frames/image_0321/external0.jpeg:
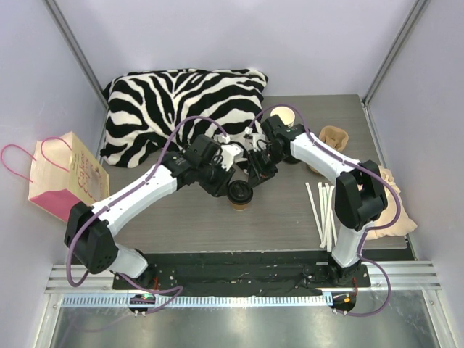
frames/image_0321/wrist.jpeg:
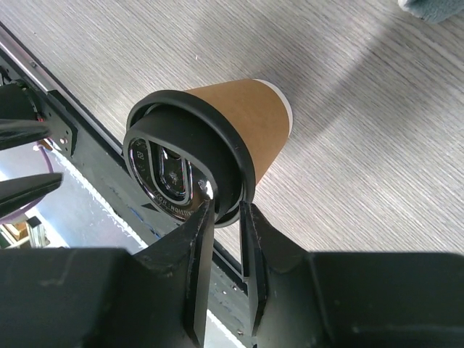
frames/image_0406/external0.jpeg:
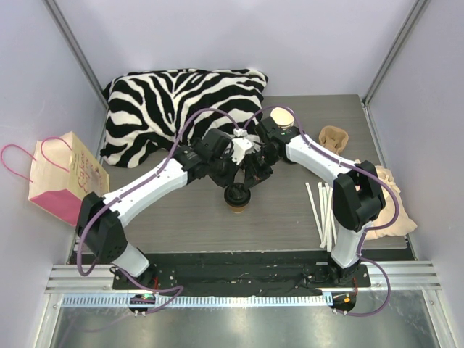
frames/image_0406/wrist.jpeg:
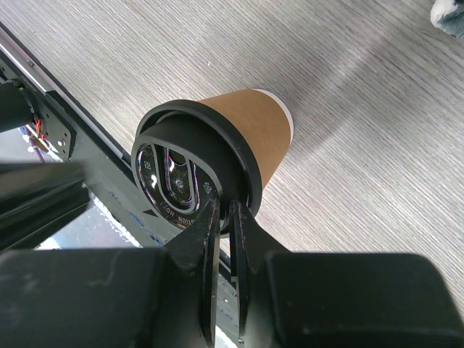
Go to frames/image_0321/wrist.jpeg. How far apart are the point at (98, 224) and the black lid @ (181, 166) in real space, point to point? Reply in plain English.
Approximately 0.465 meters.
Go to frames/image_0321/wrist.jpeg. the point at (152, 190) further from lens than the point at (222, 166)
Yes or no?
yes
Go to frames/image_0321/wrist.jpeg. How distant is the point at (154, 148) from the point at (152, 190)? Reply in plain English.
0.034 meters or so.
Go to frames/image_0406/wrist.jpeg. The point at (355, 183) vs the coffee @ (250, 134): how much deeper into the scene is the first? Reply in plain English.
Just about 0.061 meters.
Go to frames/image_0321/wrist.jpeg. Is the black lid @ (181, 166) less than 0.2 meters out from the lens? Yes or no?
yes
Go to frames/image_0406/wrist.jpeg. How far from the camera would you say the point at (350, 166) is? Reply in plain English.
Roughly 0.209 meters from the viewpoint.
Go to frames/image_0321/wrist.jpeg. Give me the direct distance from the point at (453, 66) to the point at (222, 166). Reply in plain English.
Looks like 0.136 meters.
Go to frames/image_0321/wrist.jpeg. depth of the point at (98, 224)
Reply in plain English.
It's about 0.543 meters away.
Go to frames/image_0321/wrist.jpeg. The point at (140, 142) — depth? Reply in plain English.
That's 0.153 meters.
